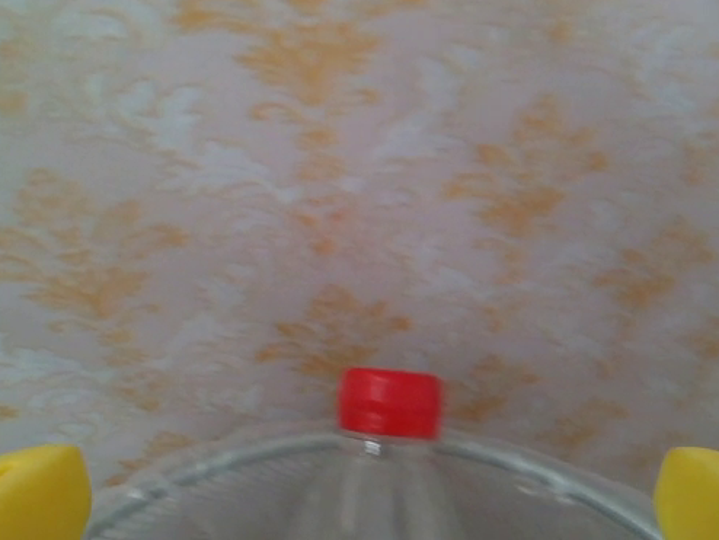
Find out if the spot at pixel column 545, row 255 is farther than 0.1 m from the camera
yes
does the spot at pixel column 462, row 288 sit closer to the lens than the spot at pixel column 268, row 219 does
no
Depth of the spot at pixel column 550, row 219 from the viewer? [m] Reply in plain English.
The camera is 0.203 m from the spot at pixel column 550, row 219.
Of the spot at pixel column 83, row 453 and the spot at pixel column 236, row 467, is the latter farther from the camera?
no
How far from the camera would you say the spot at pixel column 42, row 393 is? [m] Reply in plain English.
About 0.196 m.
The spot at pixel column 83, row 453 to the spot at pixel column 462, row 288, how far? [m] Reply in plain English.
Roughly 0.160 m in a straight line.
